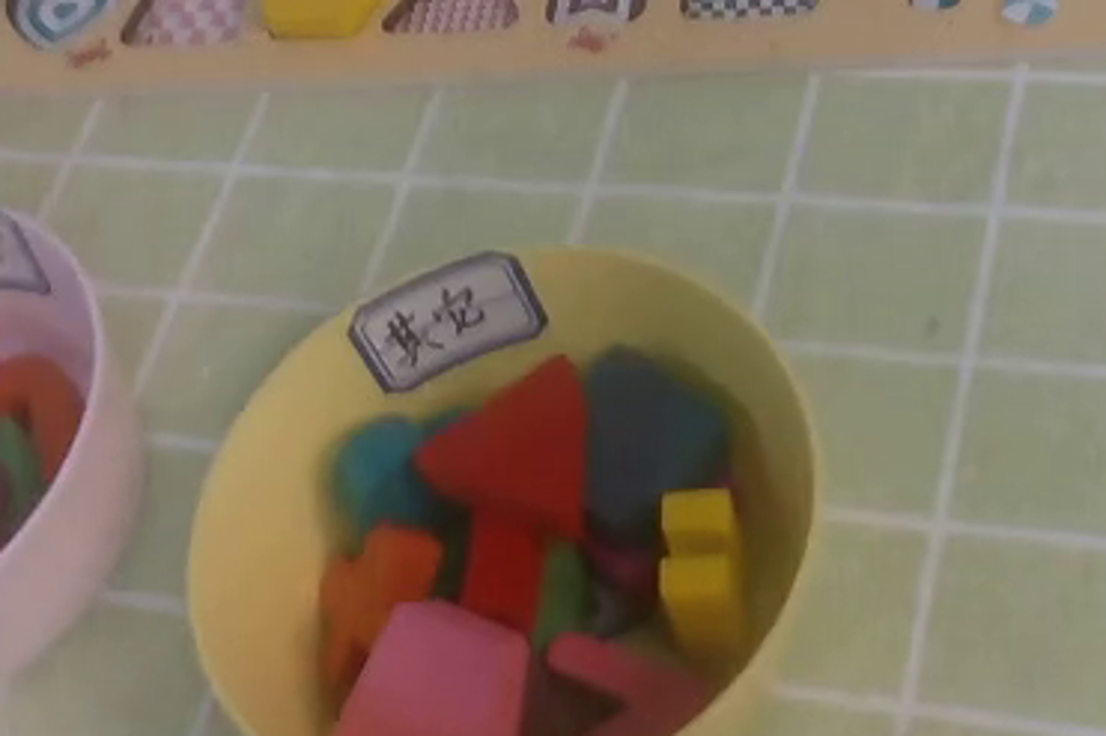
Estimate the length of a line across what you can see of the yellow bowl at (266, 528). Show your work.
Real size ≈ 11.6 cm
Opposite edges: (203, 497), (800, 572)
Apparent size = √((800 − 203)² + (572 − 497)²) = 602 px
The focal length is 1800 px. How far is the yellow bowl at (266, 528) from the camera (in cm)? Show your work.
Distance = focal length × real size ÷ apparent size = 1800 × 11.6 ÷ 602 = 34.7 cm
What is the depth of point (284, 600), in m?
0.355
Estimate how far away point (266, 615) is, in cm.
35.1
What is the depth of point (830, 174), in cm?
40.1
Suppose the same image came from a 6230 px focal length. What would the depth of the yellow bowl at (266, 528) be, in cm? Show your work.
Distance = focal length × real size ÷ apparent size = 6230 × 11.6 ÷ 602 = 120.0 cm
